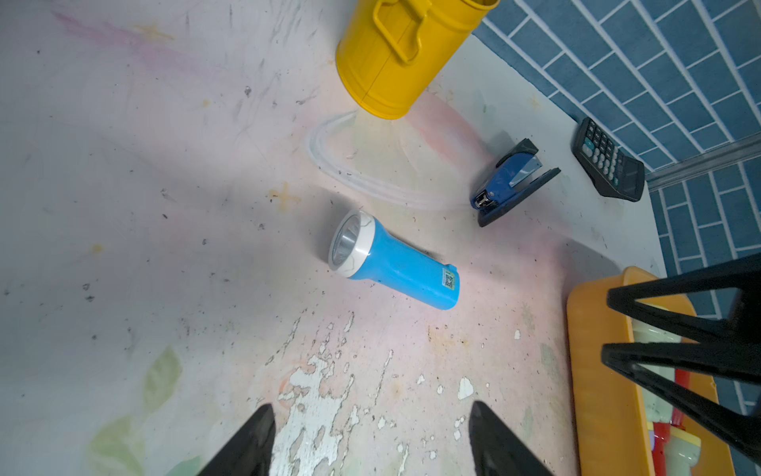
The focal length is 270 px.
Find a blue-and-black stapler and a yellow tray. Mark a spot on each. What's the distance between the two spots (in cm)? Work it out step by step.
Blue-and-black stapler: at (495, 199), depth ~ 29.5 cm
Yellow tray: at (611, 425), depth ~ 28.0 cm
Gap in the image plane ~ 25.3 cm
Depth gap = 29.5 - 28.0 = 1.5 cm
Total distance = sqrt(gap in the image plane**2 + depth gap**2) = sqrt(25.3**2 + 1.5**2) = 25.3 cm
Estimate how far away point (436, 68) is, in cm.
23.2
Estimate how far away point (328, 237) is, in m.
0.22
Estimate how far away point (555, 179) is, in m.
0.43
